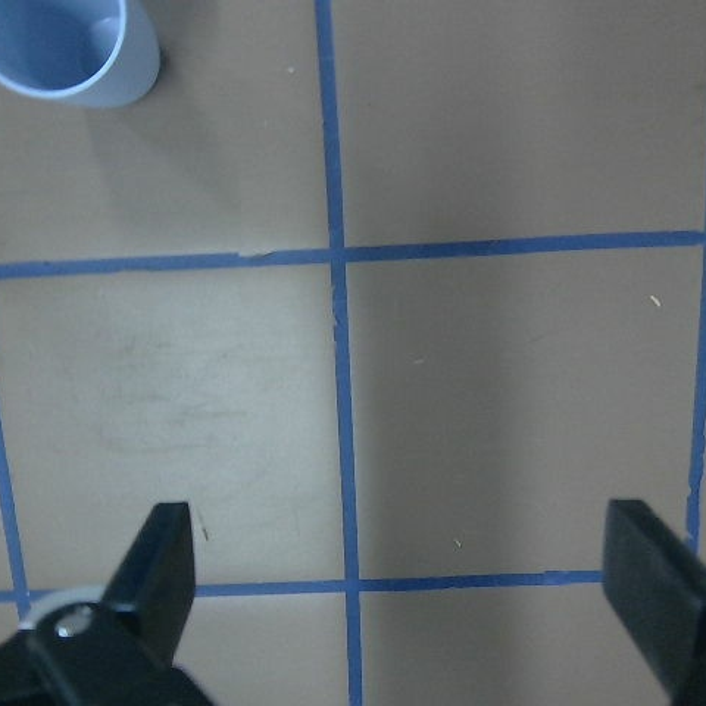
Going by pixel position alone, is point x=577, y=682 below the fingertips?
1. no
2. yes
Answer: 2.
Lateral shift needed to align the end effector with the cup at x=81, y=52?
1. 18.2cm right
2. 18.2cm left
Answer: 2.
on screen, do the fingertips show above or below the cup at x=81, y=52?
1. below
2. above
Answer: 1.
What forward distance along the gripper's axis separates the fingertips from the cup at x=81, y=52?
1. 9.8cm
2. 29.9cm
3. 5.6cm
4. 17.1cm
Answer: 2.
